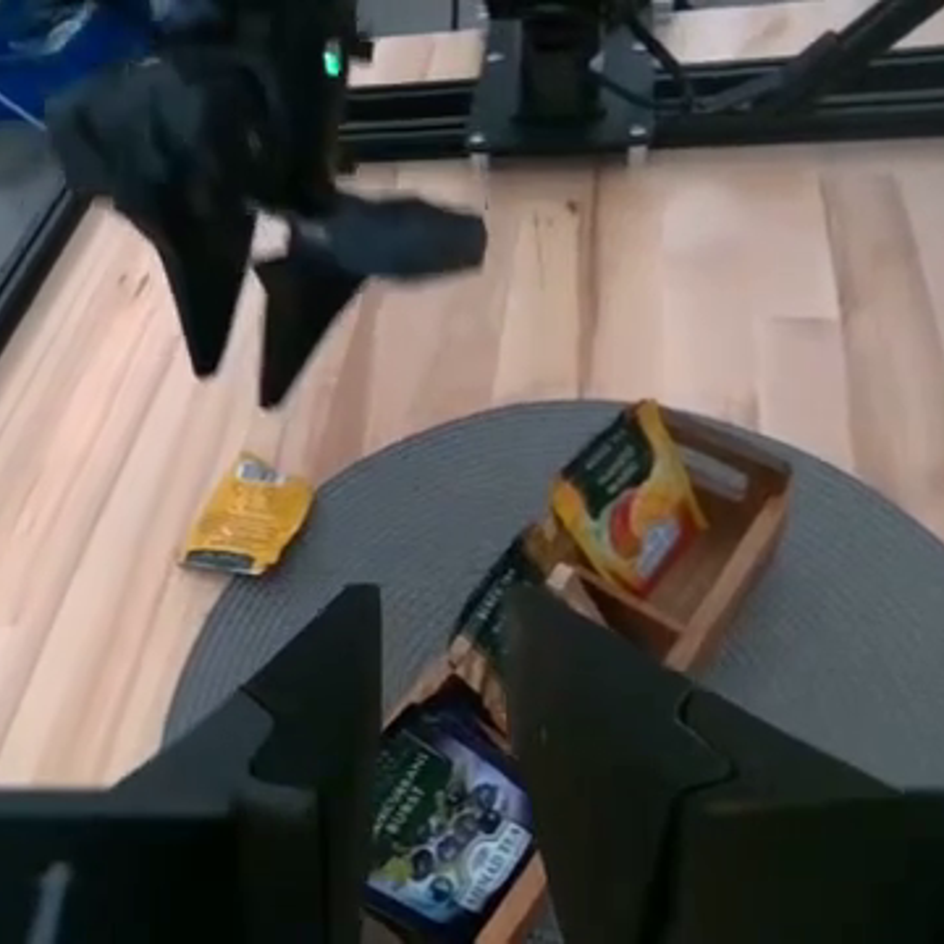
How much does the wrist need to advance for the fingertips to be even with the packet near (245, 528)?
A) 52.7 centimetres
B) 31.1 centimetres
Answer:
B
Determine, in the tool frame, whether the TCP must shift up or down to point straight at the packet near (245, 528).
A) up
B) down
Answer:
B
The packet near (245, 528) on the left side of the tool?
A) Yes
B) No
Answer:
A
